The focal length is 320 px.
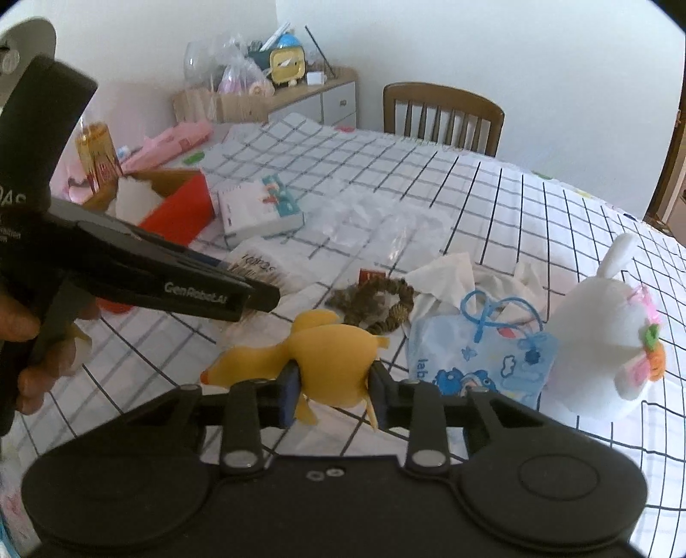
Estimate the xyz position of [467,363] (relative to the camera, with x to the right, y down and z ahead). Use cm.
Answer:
(9.2, 4.9, 20.6)

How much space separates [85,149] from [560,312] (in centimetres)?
63.9

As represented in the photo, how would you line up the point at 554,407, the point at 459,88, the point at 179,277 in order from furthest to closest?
the point at 459,88
the point at 554,407
the point at 179,277

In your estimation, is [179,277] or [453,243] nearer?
[179,277]

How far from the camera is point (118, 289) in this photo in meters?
0.094

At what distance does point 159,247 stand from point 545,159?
4.154 feet

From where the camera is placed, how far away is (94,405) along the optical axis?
0.634ft

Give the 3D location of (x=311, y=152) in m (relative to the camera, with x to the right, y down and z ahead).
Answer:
(-0.041, -0.233, 0.493)

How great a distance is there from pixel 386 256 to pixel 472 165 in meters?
0.285

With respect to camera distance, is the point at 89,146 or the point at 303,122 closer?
the point at 89,146

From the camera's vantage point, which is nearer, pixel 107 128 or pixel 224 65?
pixel 107 128

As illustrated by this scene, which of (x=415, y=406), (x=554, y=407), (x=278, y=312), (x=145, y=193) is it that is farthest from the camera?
(x=145, y=193)

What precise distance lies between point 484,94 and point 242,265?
112.3cm

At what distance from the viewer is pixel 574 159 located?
86.2 centimetres

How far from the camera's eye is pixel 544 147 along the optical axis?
2.948 ft

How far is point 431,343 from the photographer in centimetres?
22.4

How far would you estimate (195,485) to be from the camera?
0.046 m

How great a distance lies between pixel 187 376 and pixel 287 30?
131.8 centimetres

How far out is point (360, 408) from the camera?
19.8 centimetres

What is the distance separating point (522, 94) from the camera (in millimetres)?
813

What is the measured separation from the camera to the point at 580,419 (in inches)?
6.75

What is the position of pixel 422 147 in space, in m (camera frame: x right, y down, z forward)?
(0.149, -0.254, 0.504)

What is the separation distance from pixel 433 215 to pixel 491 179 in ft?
0.543
